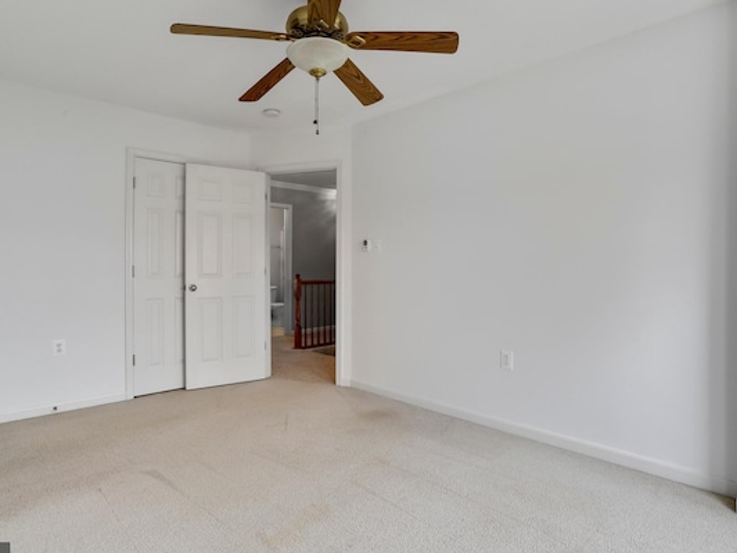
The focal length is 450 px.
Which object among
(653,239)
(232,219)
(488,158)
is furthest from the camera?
(232,219)

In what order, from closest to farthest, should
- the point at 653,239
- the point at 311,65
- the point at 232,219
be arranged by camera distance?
the point at 311,65 < the point at 653,239 < the point at 232,219

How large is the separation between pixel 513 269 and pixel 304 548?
6.97ft

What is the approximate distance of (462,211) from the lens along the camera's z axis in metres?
3.37

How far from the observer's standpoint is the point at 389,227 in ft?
12.8

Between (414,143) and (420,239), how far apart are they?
2.57 feet

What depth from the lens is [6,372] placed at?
10.4ft

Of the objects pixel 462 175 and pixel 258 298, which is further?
pixel 258 298

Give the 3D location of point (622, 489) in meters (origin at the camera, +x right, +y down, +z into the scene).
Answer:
(1.30, 1.09, 2.33)

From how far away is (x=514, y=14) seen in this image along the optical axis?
238 cm

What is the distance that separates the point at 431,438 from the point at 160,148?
331 cm

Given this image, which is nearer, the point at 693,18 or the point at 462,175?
the point at 693,18

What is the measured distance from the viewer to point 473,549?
181 centimetres

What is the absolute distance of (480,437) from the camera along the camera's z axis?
3.03m

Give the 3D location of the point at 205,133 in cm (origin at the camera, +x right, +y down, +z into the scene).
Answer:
(-156, -137, 425)

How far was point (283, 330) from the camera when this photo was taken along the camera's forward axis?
7.44m

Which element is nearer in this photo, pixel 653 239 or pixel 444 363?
pixel 653 239

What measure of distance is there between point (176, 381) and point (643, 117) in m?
4.07

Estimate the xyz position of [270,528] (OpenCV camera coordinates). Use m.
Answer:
(-0.42, 1.09, 1.92)

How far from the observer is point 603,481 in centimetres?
241

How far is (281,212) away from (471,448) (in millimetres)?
5479

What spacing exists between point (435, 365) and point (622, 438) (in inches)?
53.1

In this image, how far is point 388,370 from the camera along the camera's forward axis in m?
3.94
